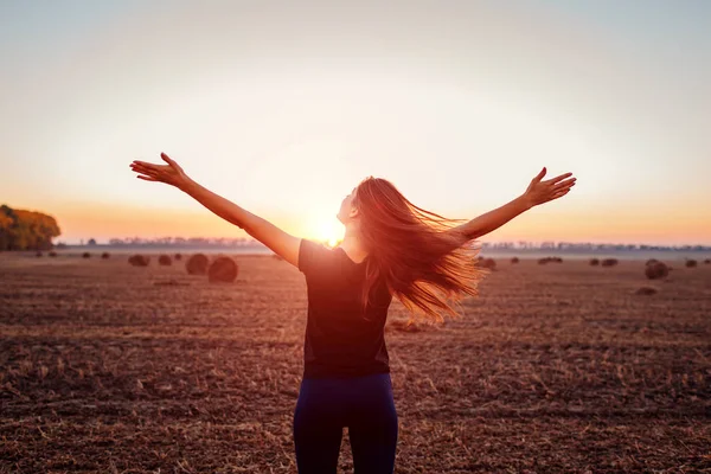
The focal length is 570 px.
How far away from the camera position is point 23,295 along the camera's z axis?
952 inches

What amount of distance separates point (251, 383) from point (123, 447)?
311 centimetres

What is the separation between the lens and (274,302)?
23141 mm

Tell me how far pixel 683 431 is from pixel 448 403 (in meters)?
3.11

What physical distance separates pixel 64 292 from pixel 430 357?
68.1ft

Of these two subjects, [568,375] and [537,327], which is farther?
[537,327]

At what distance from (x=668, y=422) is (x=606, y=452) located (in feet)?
5.93

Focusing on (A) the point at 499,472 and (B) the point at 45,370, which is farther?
(B) the point at 45,370

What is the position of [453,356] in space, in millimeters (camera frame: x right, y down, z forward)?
(2079, 2533, 12164)

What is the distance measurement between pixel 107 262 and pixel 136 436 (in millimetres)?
69099

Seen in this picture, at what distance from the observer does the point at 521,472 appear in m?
6.12

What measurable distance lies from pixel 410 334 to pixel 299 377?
5.60 metres

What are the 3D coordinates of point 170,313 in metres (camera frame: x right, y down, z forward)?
(-6.13, 2.53, 18.92)

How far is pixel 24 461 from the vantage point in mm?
6145

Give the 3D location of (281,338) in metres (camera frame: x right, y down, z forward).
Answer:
(-1.83, 2.50, 14.13)

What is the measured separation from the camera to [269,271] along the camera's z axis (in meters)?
51.4

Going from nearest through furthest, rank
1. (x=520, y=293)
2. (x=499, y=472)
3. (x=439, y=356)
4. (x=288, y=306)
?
(x=499, y=472), (x=439, y=356), (x=288, y=306), (x=520, y=293)

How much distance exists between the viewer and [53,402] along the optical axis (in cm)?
843

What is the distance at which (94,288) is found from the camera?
28.4 meters

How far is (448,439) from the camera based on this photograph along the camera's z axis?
707cm

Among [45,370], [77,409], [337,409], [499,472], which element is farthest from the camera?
[45,370]

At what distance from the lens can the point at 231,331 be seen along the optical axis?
15359 millimetres

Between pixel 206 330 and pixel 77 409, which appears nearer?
pixel 77 409
